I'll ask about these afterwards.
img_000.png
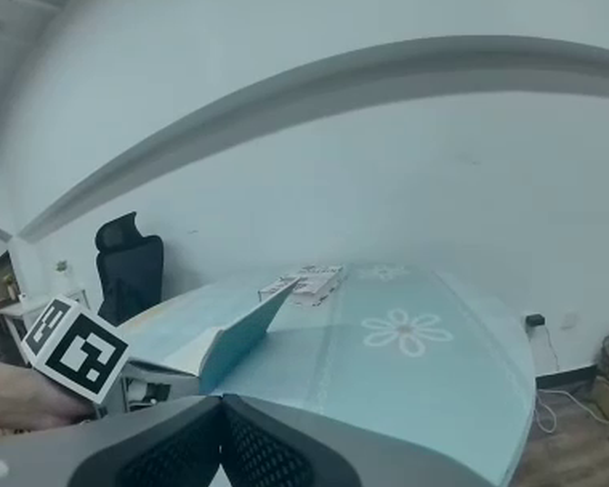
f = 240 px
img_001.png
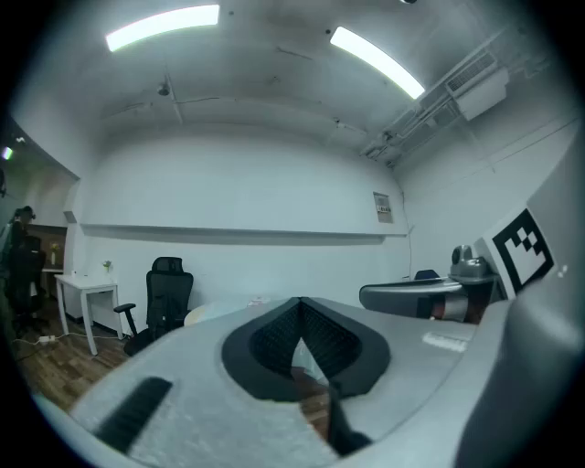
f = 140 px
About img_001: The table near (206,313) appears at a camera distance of 82.6 centimeters.
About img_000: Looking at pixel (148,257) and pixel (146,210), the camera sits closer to pixel (148,257).
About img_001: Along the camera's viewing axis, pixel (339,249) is 195.6 centimeters out.
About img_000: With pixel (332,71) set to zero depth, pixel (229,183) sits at 19.3 centimeters.
